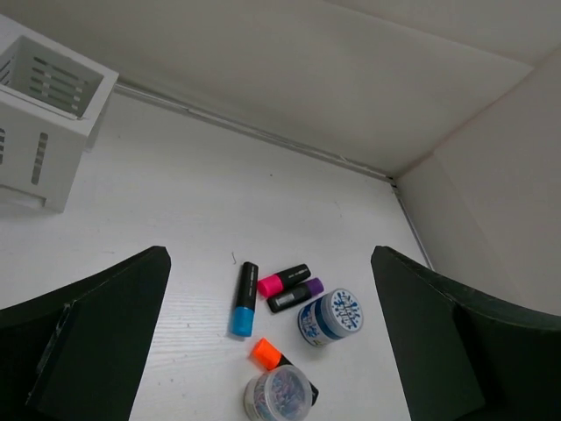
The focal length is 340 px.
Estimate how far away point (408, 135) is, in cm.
84.5
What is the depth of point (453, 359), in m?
0.081
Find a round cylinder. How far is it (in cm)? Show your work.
Pixel: (331, 317)
Opposite edges: (302, 332), (359, 304)
Apparent span = sqrt((359 - 302)^2 + (332 - 304)^2) = 64 px
Real span ≈ 9.1 cm
Distance from the camera = focal length * real span / apparent span = 340 * 9.1 / 64 = 48.3 cm
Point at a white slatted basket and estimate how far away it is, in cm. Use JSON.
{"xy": [55, 91], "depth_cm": 35.6}
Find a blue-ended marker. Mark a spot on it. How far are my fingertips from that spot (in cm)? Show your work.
Where the fingertips would meet: at (269, 252), depth ≈ 14.9 cm
Blue-ended marker: at (242, 324), depth ≈ 42.6 cm
Forward = object depth - fingertip depth = 42.6 - 14.9 = 27.7 cm
Right of the fingertips ≈ -4.5 cm
Down from the fingertips ≈ 11.9 cm
Straight-line distance = sqrt(forward^2 + right^2 + down^2) = sqrt(27.7^2 + (-4.5)^2 + 11.9^2) = 30.5 cm
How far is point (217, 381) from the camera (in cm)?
38.5
